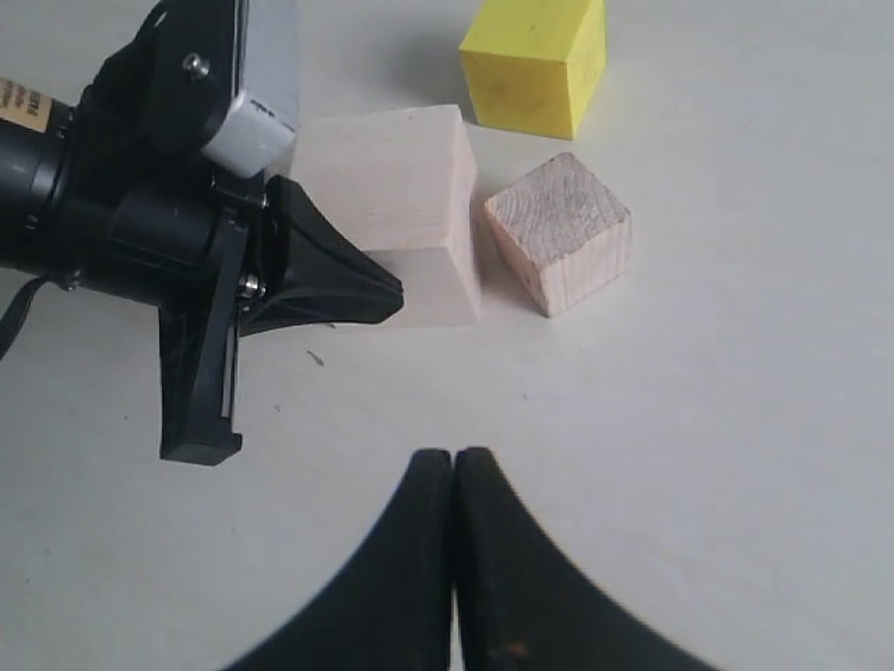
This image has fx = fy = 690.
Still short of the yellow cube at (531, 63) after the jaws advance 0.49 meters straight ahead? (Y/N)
N
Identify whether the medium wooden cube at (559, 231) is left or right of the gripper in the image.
right
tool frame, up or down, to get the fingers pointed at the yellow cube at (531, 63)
up
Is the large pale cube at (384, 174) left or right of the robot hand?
left
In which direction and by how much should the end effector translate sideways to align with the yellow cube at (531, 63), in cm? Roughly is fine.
right: 5 centimeters
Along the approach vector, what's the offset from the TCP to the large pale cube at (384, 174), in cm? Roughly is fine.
~21 centimeters
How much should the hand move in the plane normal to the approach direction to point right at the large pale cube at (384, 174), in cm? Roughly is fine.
left: 3 centimeters, then up: 2 centimeters
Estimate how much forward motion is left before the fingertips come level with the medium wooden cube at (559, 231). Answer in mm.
~203 millimeters
